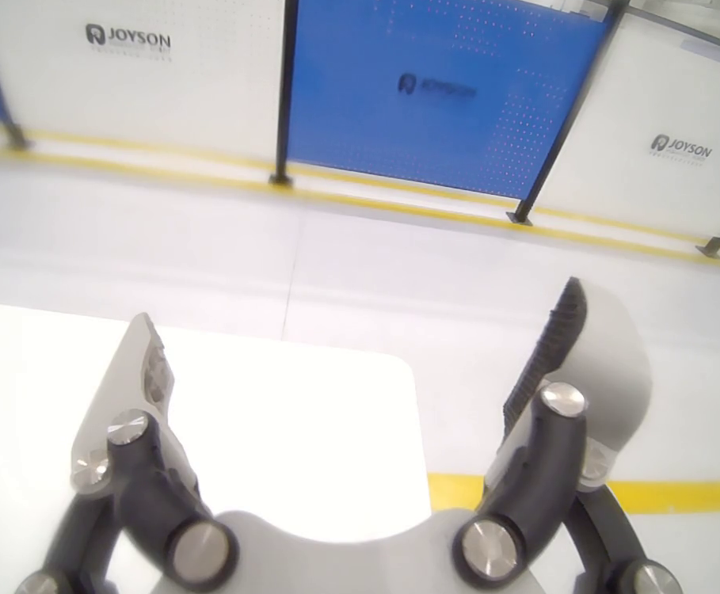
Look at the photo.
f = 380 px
Please report the distance between the lens and the spot at [39, 480].

I'd estimate 0.32 metres.

Please report the distance between the lens and the spot at [169, 146].

I'd estimate 2.04 metres.

Please report the distance between the lens and the spot at [465, 215].

I'd estimate 2.12 metres.

Please report the distance between the lens and the spot at [251, 367].

I'd estimate 0.45 metres.

